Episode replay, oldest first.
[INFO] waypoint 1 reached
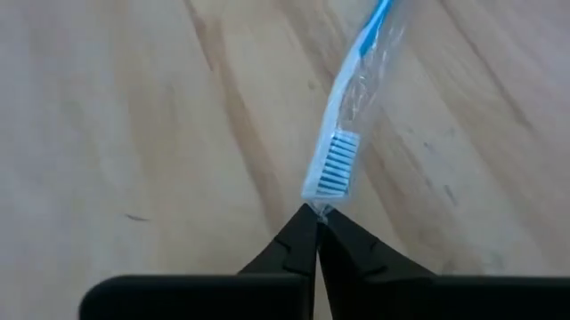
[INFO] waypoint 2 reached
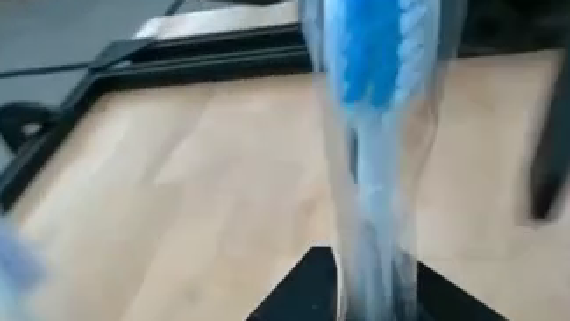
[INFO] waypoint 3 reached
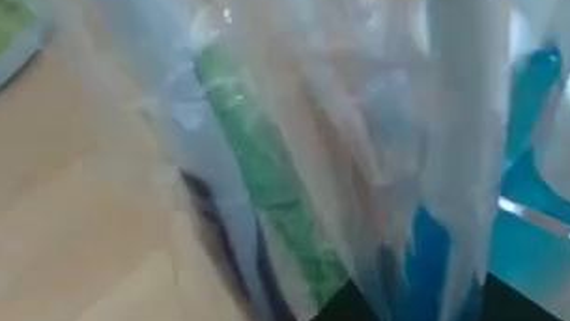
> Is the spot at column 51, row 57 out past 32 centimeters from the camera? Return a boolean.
false
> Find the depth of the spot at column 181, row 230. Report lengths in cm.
19.8
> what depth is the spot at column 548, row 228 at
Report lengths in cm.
11.9
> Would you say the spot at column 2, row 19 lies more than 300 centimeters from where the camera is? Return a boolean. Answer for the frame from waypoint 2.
true
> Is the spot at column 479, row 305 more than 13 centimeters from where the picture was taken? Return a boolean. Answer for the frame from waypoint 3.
false
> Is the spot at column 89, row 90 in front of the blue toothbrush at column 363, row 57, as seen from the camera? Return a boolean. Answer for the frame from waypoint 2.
false
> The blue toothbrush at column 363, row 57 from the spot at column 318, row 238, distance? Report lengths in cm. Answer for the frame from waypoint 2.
30.5
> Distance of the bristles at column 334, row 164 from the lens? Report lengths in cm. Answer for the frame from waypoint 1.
11.6
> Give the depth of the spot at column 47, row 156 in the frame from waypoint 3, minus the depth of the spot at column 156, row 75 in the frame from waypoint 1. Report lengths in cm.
7.0
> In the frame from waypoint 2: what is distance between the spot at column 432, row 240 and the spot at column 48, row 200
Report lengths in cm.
31.9
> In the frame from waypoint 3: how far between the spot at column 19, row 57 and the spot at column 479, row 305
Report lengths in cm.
20.7
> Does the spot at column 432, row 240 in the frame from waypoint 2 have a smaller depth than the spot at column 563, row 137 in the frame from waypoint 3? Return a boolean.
false
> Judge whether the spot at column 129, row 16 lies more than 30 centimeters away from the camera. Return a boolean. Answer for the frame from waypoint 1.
false
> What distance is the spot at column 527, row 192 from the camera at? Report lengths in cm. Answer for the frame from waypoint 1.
11.4
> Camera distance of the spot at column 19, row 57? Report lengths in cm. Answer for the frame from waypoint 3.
23.5
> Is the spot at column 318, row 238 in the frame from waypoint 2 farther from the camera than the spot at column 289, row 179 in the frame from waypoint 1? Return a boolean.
true
